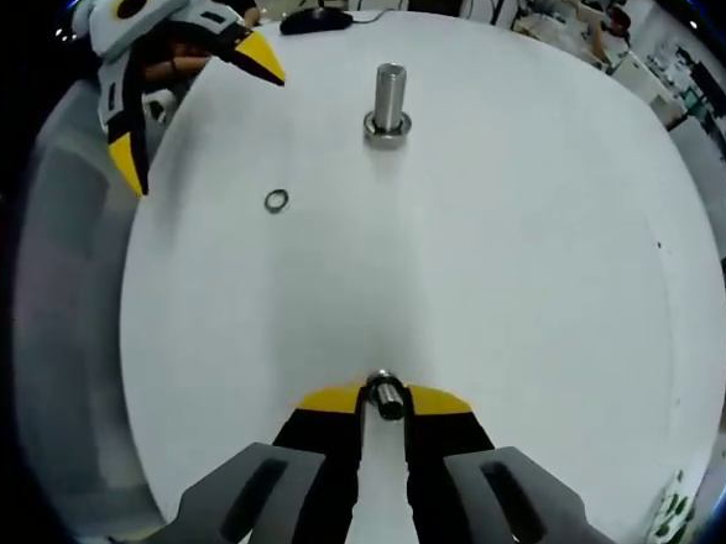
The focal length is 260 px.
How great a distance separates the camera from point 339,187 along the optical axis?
6.92 inches

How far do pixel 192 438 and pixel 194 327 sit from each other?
83 millimetres

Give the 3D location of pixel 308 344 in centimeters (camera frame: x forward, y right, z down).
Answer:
(14.7, -3.2, 4.2)

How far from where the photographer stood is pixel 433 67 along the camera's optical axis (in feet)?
0.731

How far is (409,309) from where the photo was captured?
0.499 feet

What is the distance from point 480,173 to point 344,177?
10.5 cm

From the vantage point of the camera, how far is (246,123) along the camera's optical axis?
200 mm

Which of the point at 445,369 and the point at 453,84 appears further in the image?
the point at 453,84

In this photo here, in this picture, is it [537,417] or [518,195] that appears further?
[518,195]

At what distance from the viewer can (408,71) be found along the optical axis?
21.9 centimetres

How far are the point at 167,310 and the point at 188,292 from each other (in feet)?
0.083

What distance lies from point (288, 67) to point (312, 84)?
0.061 meters

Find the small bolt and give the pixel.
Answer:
[387, 396]

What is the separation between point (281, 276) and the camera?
159 mm

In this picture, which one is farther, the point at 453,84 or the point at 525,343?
the point at 453,84

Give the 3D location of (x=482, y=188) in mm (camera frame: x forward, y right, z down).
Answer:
(175, 90, -63)

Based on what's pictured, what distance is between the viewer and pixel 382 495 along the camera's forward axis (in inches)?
4.69

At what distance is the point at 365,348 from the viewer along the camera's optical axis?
14.6 cm
